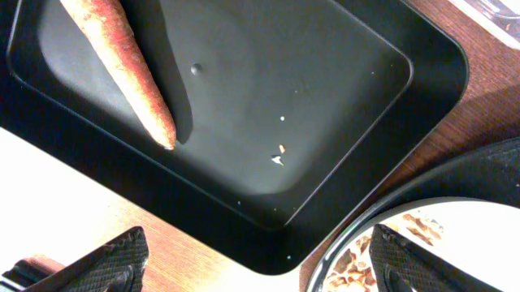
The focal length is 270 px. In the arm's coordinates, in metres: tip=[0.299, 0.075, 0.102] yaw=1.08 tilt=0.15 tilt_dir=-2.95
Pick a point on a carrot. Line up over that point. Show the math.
Carrot: at (98, 15)
Spot straight below the gripper: (274, 143)
Gap right in the image ≈ -0.099 m
Gap up in the image ≈ 0.084 m
Image right, in the arm's axes = (cos(yaw), sin(yaw)) = (cos(1.08), sin(1.08)) = (0.471, 0.882)
Image up, in the arm's axes = (-sin(yaw), cos(yaw)) = (-0.882, 0.471)
Move = gap right × image right + gap up × image up = -0.099 × (0.471, 0.882) + 0.084 × (-0.882, 0.471) = (-0.121, -0.048) m
Target = tip + move = (0.299, 0.075) + (-0.121, -0.048) = (0.178, 0.027) m
Length of the move = √((-0.121)² + (-0.048)²) = 0.130 m
Lined up to begin with (within 0.02 m)? 0.130 ≥ 0.02, so no
